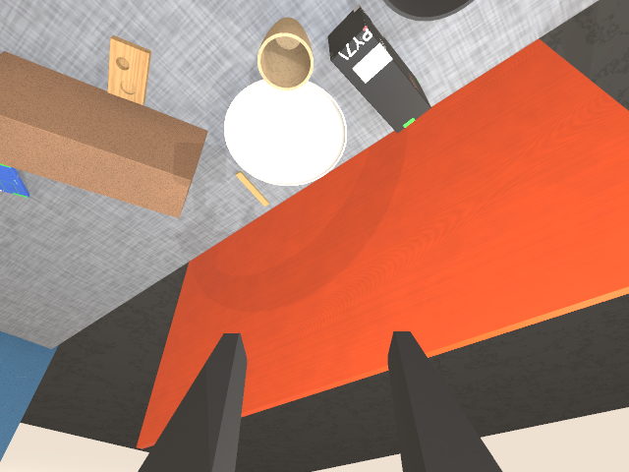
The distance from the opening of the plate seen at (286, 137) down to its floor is 17 millimetres.
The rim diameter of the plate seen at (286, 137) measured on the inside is 167 millimetres.
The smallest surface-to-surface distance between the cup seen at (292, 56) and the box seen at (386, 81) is 18 millimetres.
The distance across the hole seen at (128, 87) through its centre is 19 millimetres.
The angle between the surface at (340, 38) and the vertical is 0°.
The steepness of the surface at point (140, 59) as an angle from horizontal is 0°.
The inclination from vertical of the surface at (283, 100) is 90°.
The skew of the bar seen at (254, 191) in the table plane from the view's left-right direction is 59°.
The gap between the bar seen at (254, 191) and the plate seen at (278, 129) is 22 millimetres.
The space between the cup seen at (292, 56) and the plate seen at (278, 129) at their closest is 20 millimetres.
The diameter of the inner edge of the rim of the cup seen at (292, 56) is 52 millimetres.
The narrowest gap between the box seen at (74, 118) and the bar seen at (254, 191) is 58 millimetres.
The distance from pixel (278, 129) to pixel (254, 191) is 122 millimetres.
